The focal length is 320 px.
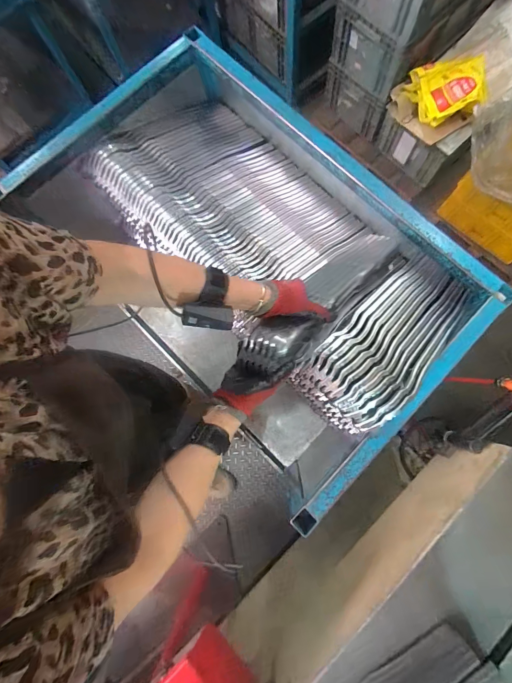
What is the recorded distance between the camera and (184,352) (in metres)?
1.065

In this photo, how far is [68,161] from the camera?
787mm

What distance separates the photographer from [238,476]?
4.269 ft

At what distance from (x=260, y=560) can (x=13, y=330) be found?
1309 millimetres

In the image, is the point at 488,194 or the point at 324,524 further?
the point at 488,194

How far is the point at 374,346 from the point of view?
0.569m

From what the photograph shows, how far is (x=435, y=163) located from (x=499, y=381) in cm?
132.2

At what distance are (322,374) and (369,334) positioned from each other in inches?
4.73

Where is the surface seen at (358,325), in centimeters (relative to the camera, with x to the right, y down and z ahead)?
(19.9, -3.1, 58.5)

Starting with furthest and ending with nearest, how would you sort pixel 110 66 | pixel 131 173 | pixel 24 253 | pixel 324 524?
pixel 110 66 > pixel 324 524 > pixel 131 173 > pixel 24 253

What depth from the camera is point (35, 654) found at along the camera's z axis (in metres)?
0.222

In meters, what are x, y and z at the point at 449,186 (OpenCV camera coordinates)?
(1.094, -0.872, 1.651)

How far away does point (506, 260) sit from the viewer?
1526 millimetres

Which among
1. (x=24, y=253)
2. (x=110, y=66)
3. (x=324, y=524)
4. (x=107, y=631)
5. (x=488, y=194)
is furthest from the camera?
(x=110, y=66)

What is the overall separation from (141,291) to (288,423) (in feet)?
2.256

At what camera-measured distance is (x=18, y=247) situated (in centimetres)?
25.7

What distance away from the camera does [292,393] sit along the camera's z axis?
96.4 cm

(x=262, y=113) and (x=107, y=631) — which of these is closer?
(x=107, y=631)

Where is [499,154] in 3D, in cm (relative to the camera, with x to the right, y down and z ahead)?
(100.5, -76.6, 118.6)

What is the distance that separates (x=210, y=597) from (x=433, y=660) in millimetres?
1031

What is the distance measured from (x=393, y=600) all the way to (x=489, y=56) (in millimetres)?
2207

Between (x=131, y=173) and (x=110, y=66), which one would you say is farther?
(x=110, y=66)

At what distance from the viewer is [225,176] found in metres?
0.823
